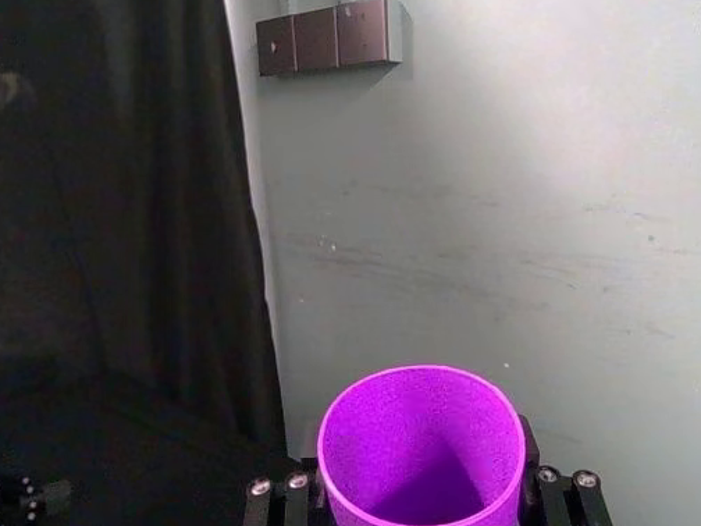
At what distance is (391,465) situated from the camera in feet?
0.54

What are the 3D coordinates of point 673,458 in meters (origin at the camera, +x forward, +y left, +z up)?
(0.672, -0.405, -0.245)

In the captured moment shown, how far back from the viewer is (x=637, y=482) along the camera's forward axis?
0.71 meters

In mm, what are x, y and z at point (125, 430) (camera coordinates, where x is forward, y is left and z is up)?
(726, 287, -214)

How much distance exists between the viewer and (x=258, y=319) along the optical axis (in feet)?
3.33

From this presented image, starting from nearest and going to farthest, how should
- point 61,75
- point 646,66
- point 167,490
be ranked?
point 646,66
point 167,490
point 61,75

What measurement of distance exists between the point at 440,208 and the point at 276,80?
0.35 metres

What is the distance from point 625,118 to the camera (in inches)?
23.47

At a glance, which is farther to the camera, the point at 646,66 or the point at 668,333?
the point at 668,333

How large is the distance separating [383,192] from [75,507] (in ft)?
1.80

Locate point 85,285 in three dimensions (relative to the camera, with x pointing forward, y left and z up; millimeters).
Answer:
(870, 409, -34)

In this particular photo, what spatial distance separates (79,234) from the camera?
0.85 m

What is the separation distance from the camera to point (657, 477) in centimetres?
69.2

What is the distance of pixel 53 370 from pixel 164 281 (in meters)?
0.21

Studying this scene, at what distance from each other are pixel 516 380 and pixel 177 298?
0.56 m

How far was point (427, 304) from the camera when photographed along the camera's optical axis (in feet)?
2.74

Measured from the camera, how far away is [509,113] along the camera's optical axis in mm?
675

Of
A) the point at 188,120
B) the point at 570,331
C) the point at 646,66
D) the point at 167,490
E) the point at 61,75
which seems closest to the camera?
the point at 646,66

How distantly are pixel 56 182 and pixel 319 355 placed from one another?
512 mm

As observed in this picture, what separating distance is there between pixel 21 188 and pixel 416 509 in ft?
2.68

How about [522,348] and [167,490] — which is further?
[522,348]

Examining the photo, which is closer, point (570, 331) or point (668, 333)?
point (668, 333)

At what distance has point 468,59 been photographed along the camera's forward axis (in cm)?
68.7
